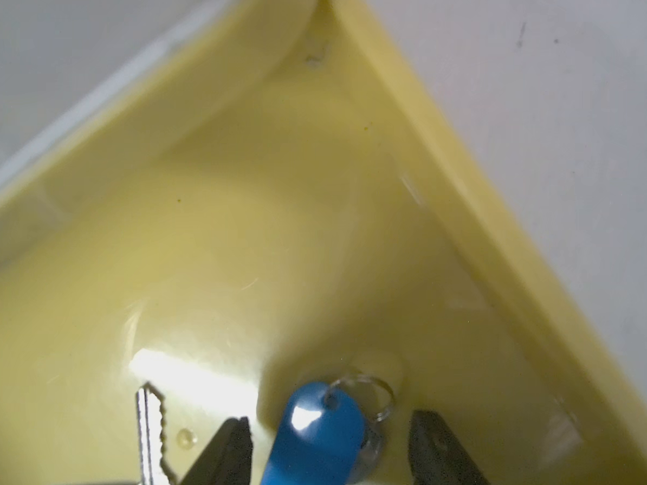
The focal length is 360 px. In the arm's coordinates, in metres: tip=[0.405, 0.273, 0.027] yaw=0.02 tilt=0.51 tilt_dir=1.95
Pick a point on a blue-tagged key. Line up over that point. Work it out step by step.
Blue-tagged key: at (321, 430)
Where the gripper would land: (309, 426)
Offset right in the picture ≈ 0.003 m
Offset up in the picture ≈ -0.001 m
Picture right, in the arm's axes = (cos(yaw), sin(yaw)) = (cos(0.02), sin(0.02)) = (1.000, 0.020)
Picture up, in the arm's axes = (-sin(yaw), cos(yaw)) = (-0.020, 1.000)
Move = offset right × picture right + offset up × picture up = 0.003 × (1.000, 0.020) + (-0.001) × (-0.020, 1.000) = (0.003, -0.001) m
Goal = tip + move = (0.405, 0.273) + (0.003, -0.001) = (0.408, 0.272) m
Length of the move = √(0.003² + (-0.001)²) = 0.003 m
Lined up already (within 0.02 m)? 0.003 < 0.02, so yes
